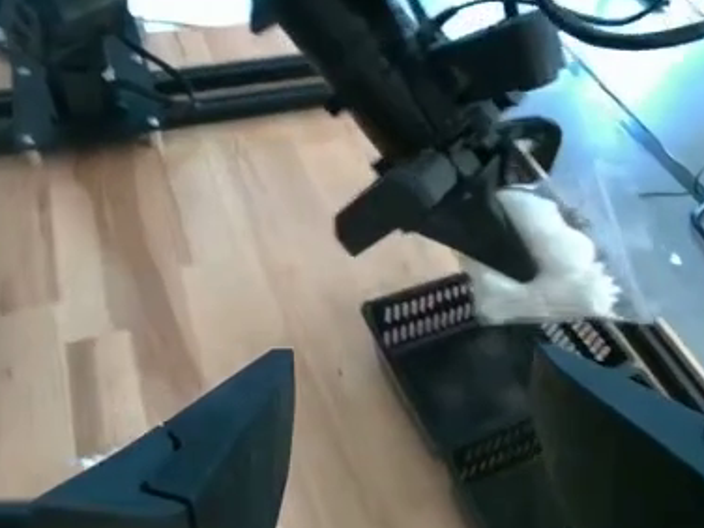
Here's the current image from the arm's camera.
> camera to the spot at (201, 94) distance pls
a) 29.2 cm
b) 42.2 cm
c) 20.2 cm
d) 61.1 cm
d
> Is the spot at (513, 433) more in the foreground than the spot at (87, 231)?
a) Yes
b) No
a
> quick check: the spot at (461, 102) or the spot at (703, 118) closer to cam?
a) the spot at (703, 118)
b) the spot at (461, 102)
b
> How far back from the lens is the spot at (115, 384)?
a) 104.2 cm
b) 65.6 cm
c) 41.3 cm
c
